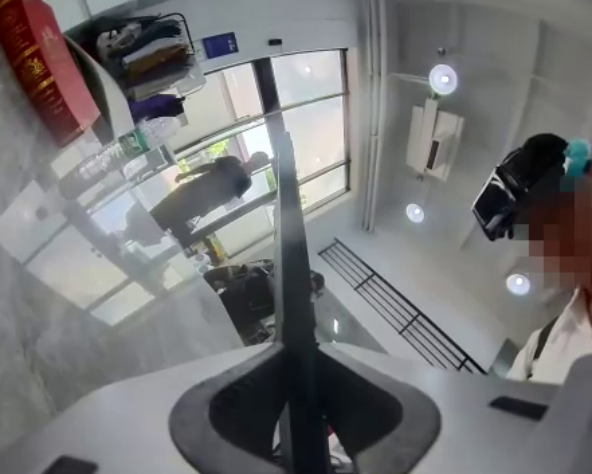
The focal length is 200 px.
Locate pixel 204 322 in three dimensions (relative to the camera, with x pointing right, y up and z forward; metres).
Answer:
(-0.270, -0.253, 0.543)

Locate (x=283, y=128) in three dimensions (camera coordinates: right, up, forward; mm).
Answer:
(-234, 2098, 3643)

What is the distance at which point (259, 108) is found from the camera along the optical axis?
3245 mm

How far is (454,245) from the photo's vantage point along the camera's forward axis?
4905 millimetres

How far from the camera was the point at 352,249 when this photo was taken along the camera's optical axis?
5.834 metres

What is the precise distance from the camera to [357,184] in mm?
5379

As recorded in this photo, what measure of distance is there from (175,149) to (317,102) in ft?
9.493

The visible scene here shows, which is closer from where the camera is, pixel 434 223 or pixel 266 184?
pixel 266 184

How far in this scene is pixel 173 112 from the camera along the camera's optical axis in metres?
2.085

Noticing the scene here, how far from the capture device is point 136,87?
1.583m

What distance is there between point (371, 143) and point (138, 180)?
4800mm

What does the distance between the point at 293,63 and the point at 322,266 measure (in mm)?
4663

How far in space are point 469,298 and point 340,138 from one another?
5234 millimetres

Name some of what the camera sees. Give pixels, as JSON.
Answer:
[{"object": "red box", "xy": [42, 58]}]

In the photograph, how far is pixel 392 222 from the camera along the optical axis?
245.14 inches

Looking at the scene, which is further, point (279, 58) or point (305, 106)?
point (305, 106)

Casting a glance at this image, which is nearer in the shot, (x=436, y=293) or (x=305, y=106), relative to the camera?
(x=305, y=106)

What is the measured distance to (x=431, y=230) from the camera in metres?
5.384
